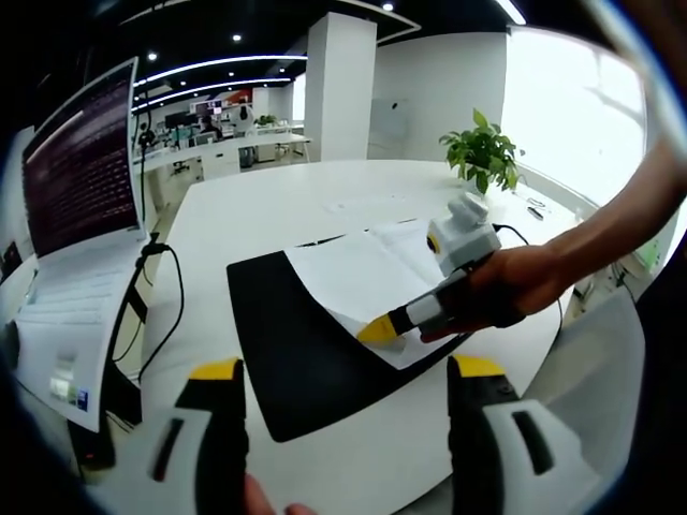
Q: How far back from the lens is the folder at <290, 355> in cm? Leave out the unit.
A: 25.3
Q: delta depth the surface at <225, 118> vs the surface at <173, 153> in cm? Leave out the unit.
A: 158.3
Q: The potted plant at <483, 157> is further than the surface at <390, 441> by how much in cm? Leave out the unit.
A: 58.5
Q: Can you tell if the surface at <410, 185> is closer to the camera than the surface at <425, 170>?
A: yes
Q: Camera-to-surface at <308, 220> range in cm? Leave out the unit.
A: 54.6
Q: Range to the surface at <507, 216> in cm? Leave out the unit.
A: 70.5
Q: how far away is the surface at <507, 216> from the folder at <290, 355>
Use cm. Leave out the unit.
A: 87.3
